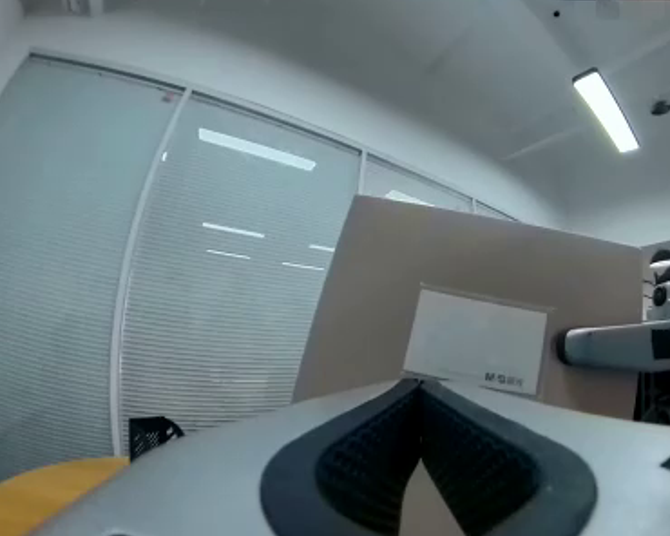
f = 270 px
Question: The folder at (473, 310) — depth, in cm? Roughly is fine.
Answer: approximately 15 centimeters

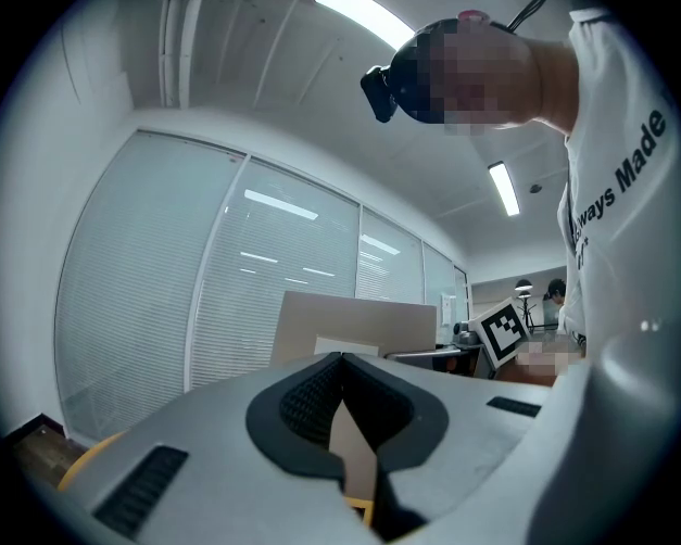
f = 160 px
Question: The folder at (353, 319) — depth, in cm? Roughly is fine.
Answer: approximately 21 centimeters

